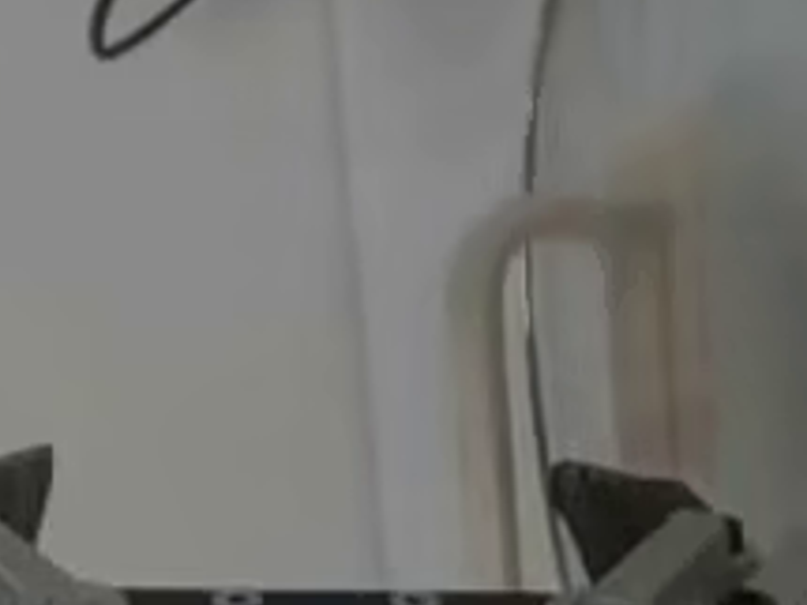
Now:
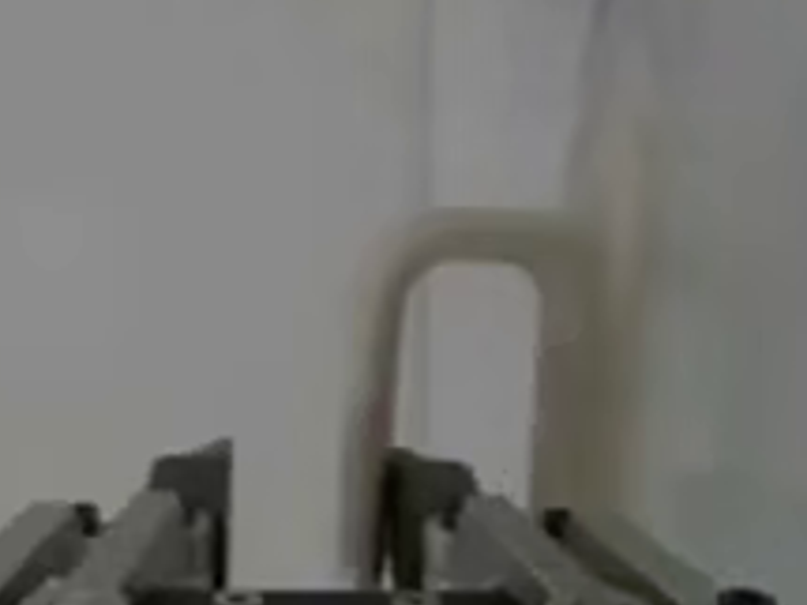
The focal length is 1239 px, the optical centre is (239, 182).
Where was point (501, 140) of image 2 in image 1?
[412, 186]
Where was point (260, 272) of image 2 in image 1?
[202, 337]
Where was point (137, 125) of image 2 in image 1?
[69, 209]
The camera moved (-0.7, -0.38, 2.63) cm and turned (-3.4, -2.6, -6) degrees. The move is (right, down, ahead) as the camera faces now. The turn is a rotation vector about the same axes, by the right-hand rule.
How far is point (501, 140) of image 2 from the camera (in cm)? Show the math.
Match in image 1: (412, 186)
Lens distortion: small
With the camera's turn undone = (412, 186) rotated by (3.4, 2.6, 6) degrees = (472, 133)
Disparity in x = 472 - 501 = -29 px
Pixels from centre = 472 - 239 = 233 px
Depth = (focal length * move right - pixels from centre * move ahead) / disparity = (1239 * (-0.7) - 233 * 2.63) / (-29) = (-867.3 - 612.79) / (-29) = -1480.09 / (-29) = 51.0 cm
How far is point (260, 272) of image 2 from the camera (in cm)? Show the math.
Match in image 1: (202, 337)
Lens distortion: small
With the camera's turn undone = (202, 337) rotated by (3.4, 2.6, 6) degrees = (246, 261)
Disparity in x = 246 - 260 = -14 px
Pixels from centre = 246 - 239 = 7 px
Depth = (focal length * move right - pixels from centre * move ahead) / disparity = (1239 * (-0.7) - 7 * 2.63) / (-14) = (-867.3 - 18.41) / (-14) = -885.71 / (-14) = 63.3 cm
